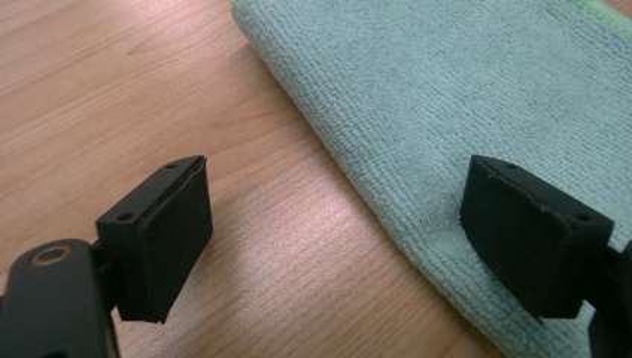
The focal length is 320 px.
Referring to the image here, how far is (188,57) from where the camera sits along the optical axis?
136 mm

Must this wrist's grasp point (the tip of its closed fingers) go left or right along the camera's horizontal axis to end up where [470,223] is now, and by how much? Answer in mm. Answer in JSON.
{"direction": "right", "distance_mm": 33}

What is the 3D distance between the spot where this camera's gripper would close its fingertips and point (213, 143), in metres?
0.05

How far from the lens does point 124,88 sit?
5.10 inches

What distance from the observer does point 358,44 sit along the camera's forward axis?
113 mm

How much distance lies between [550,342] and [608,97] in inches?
3.40

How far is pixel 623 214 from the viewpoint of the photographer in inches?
3.67

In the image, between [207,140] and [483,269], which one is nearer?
[483,269]

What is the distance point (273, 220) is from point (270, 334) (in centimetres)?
3.4

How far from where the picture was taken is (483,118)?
106 millimetres

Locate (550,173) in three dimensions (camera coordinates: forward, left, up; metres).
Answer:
(0.099, -0.072, 0.002)

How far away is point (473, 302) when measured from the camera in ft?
0.27

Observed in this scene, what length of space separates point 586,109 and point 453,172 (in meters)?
0.06

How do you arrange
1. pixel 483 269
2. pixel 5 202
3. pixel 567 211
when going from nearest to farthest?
pixel 567 211 → pixel 483 269 → pixel 5 202

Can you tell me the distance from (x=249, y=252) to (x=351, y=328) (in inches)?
1.49

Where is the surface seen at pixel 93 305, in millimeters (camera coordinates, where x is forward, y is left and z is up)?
(51, 36, -20)

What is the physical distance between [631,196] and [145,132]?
6.35 inches

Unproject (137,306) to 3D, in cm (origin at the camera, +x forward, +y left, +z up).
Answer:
(6.7, 3.7, -2.7)

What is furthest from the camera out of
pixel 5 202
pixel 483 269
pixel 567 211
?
pixel 5 202

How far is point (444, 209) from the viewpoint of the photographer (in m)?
0.09

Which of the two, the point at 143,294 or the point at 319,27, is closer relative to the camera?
the point at 143,294

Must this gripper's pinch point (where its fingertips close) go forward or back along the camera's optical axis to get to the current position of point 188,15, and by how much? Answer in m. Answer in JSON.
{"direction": "forward", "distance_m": 0.035}

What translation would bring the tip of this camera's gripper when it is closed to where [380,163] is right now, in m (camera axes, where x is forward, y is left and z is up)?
(-0.014, -0.010, 0.007)

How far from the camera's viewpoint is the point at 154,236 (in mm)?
67

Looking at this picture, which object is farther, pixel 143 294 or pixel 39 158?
pixel 39 158

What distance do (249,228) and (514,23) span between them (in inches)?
5.05

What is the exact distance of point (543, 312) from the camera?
2.64 inches
